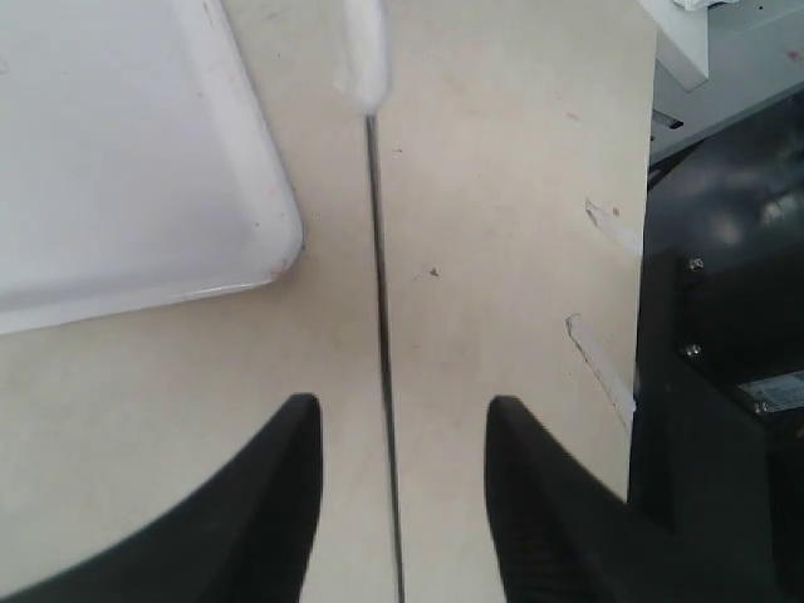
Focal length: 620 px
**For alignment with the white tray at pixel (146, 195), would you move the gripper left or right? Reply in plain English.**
Relative to the gripper, the white tray is on the left.

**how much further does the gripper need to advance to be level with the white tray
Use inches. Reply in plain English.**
Ignoring sideways offset, the white tray is ahead of the fingertips along the gripper's pointing direction by 5.3 in.

